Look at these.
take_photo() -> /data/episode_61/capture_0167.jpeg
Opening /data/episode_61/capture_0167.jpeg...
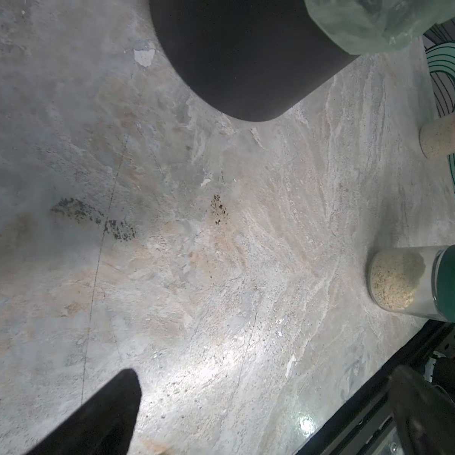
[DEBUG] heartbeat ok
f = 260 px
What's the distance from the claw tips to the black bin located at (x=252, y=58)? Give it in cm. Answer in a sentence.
The distance separating the black bin located at (x=252, y=58) from the fingertips is 20.1cm.
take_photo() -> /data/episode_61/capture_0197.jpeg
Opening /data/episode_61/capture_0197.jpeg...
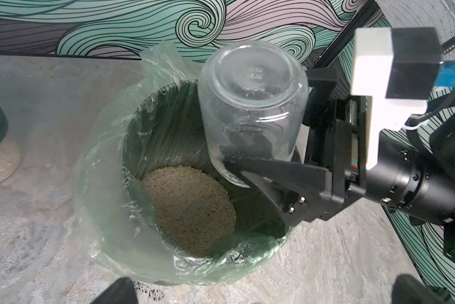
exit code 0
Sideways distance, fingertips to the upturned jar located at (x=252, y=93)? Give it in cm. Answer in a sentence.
Centering the tool tip on the upturned jar located at (x=252, y=93) calls for a sideways translation of 0.8cm to the left.
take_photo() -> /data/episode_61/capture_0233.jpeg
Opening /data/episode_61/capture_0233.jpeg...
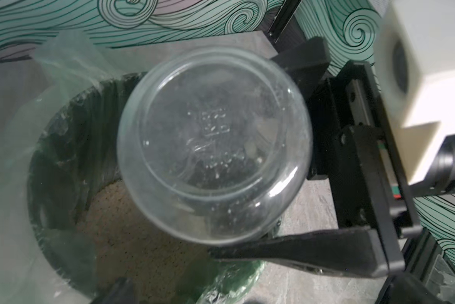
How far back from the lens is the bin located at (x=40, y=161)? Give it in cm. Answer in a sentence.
Looking through the camera, the bin located at (x=40, y=161) is about 17.8cm away.
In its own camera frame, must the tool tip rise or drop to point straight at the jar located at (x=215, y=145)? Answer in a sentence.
In this camera frame, the fingers aim at the jar located at (x=215, y=145) once they move up.
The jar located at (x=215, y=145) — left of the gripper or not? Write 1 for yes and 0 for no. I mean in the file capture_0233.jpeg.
1
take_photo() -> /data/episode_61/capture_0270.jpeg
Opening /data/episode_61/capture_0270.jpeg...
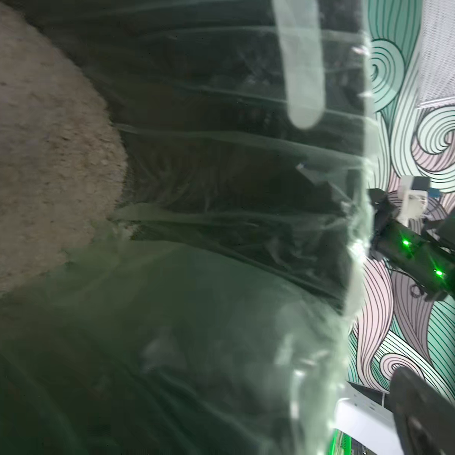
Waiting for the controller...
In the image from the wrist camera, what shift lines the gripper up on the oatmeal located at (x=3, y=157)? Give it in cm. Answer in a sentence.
Depth aside, aligning with the oatmeal located at (x=3, y=157) needs a move of 16.8cm to the left and 5.5cm up.
